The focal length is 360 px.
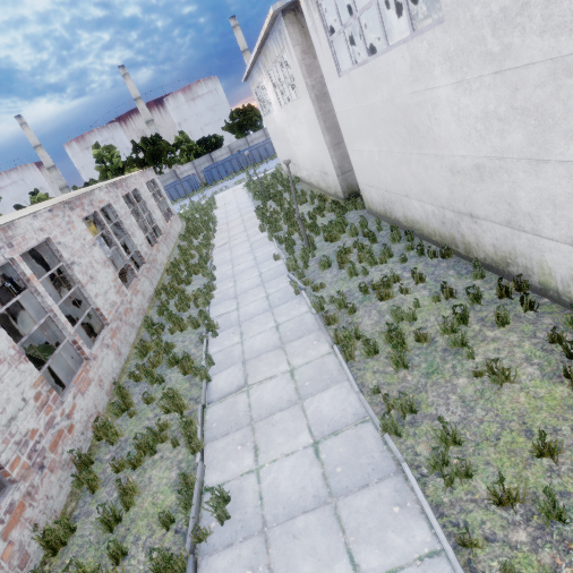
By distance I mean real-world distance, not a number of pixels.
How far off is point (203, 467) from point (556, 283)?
676 cm

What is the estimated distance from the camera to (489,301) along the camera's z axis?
23.9ft

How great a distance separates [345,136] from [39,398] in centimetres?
1183

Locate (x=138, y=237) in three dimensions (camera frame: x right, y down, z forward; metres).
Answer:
(-7.32, -2.45, 17.46)

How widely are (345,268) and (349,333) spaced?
3.57 meters

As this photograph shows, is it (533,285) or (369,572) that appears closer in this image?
(369,572)

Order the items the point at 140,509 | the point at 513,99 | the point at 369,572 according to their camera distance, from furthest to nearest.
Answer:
the point at 140,509 → the point at 513,99 → the point at 369,572

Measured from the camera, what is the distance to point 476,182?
7131 mm

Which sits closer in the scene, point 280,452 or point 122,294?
point 280,452

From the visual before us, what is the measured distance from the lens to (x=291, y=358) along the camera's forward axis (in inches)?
319

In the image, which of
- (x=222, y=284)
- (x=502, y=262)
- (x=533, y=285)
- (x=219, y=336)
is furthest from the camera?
(x=222, y=284)

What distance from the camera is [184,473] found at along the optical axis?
5.85 meters

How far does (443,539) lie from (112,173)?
59139 millimetres

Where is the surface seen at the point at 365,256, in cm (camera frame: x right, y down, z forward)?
(226, -89, 1061)

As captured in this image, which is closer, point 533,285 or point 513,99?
point 513,99

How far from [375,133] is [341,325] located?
5790 mm

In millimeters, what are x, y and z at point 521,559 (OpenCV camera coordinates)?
(2325, 2711, 3824)

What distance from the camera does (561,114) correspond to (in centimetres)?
484

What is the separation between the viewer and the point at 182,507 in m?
5.62

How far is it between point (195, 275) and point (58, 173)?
7981 centimetres

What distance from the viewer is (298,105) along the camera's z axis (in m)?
17.1

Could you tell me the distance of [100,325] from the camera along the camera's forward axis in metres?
11.2

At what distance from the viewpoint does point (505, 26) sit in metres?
4.98
